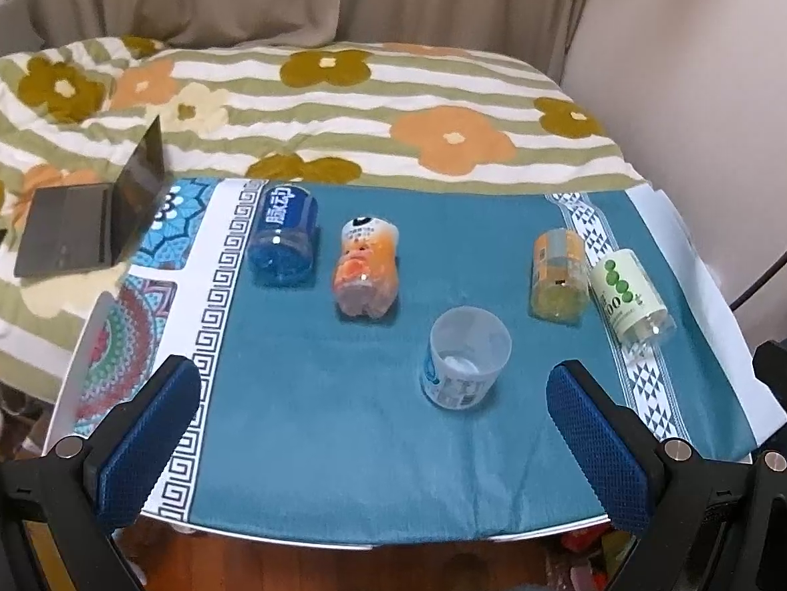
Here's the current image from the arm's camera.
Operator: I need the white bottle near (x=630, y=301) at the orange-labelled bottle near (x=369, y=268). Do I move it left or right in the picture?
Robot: left
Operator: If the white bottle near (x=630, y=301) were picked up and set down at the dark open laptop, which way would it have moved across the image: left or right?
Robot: left
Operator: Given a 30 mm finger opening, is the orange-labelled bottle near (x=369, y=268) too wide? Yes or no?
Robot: yes
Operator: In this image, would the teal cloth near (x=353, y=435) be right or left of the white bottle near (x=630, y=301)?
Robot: left
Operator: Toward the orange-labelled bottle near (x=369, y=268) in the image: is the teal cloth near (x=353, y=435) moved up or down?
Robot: up
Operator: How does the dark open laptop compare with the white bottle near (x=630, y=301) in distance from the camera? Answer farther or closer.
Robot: farther
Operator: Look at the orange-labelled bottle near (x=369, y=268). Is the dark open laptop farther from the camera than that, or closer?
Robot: farther
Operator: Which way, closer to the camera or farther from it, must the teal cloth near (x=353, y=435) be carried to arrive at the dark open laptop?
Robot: farther
